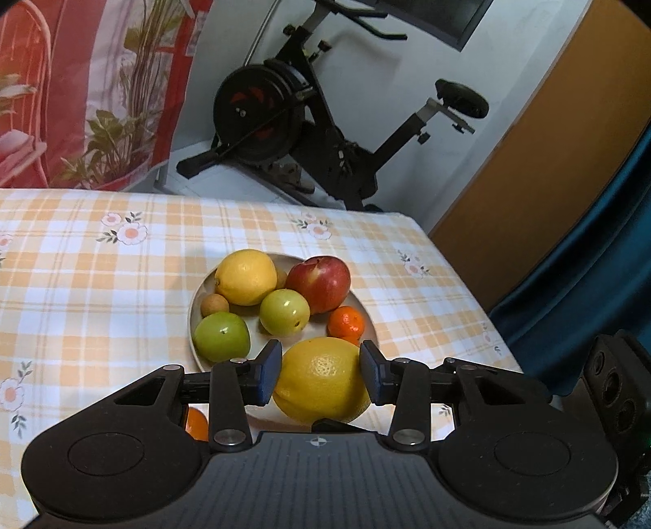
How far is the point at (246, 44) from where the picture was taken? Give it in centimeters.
About 114 cm
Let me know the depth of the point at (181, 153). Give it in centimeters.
About 128 cm
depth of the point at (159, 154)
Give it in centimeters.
About 83 cm
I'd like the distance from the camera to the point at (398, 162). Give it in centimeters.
About 131 cm
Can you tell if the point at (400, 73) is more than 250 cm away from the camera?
No
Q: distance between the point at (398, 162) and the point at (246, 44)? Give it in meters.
About 0.96 m
